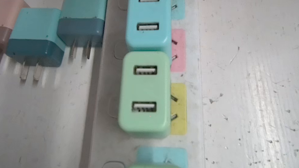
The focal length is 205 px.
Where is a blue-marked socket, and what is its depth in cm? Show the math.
Position in the image: (162, 157)
Opposite edges: (137, 151), (187, 161)
Apparent size = sqrt((187 - 137)^2 + (161 - 151)^2) = 51 px
Real size: about 3.4 cm
Depth = focal length * real size / apparent size = 205 * 3.4 / 51 = 13.7 cm
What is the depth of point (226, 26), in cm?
19.5
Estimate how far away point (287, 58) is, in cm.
18.1
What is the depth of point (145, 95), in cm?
10.3
